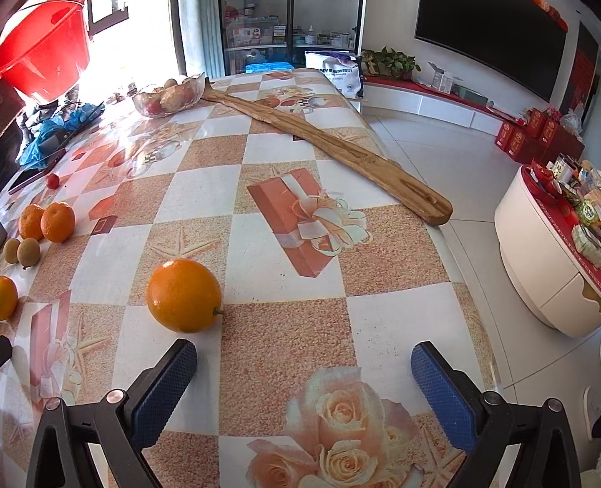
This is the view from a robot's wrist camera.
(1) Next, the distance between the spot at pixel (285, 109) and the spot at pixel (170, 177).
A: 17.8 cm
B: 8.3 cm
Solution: A
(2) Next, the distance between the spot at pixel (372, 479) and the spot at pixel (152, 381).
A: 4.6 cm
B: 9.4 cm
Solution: B
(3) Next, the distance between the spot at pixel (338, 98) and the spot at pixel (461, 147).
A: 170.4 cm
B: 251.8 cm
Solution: A
